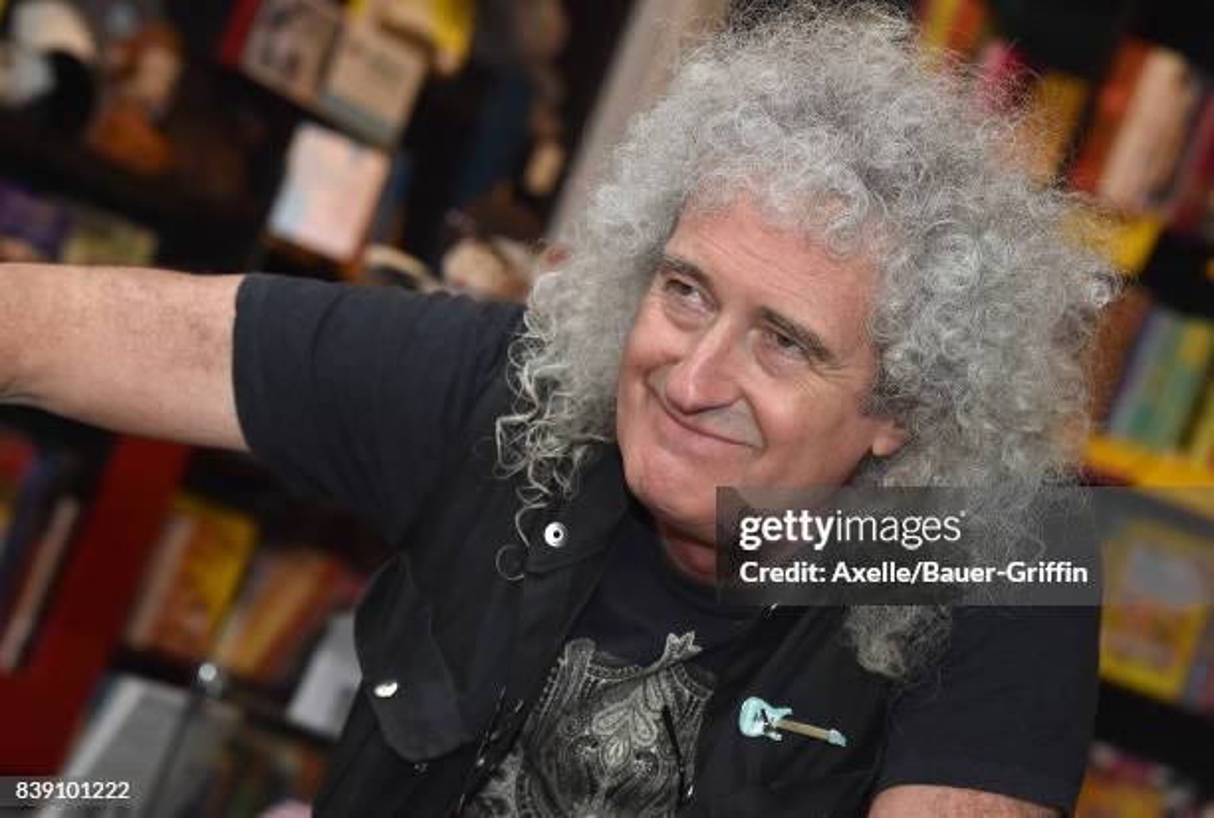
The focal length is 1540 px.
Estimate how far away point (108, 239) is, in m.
2.686
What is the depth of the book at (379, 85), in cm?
294.7
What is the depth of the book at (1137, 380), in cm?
308.8
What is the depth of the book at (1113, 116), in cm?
309.2
